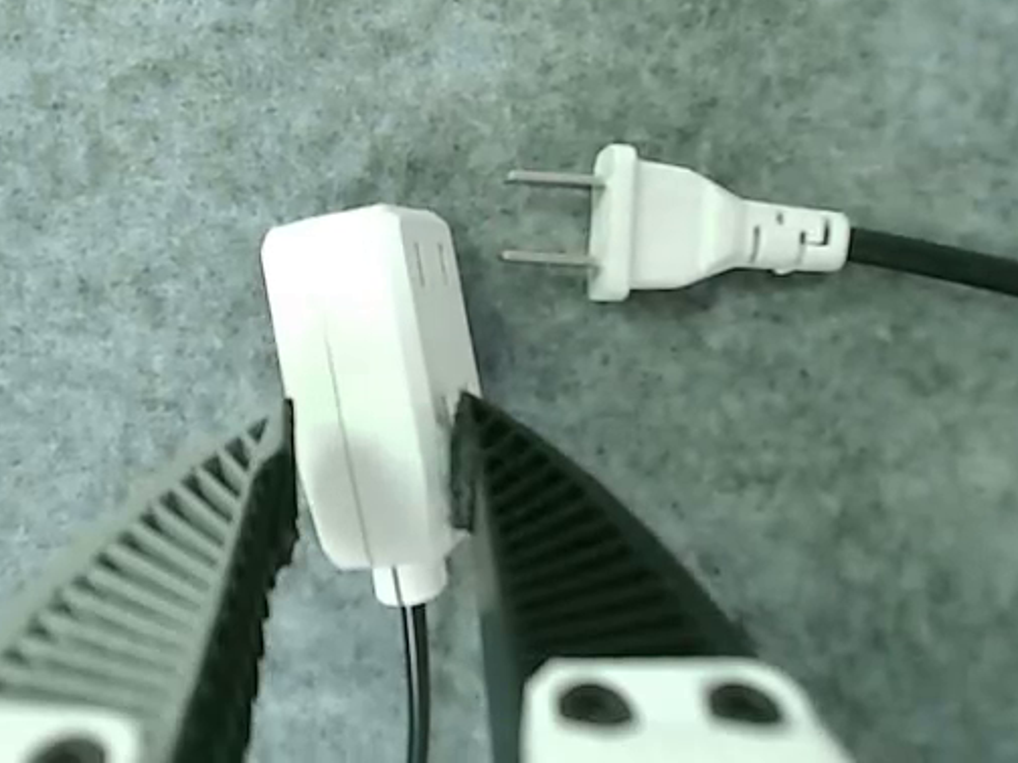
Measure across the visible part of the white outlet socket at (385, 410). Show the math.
Real size ≈ 5.6 cm
Opposite edges: (349, 211), (420, 602)
Size in pixels = sqrt((420 - 349)^2 + (602 - 211)^2) = 397 px
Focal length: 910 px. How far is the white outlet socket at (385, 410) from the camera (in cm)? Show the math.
Depth = focal length * real size / size in pixels = 910 * 5.6 / 397 = 12.8 cm
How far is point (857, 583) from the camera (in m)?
0.147
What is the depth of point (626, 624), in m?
0.086
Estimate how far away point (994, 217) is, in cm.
14.7
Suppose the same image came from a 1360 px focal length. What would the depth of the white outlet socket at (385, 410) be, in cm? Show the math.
Depth = focal length * real size / size in pixels = 1360 * 5.6 / 397 = 19.2 cm
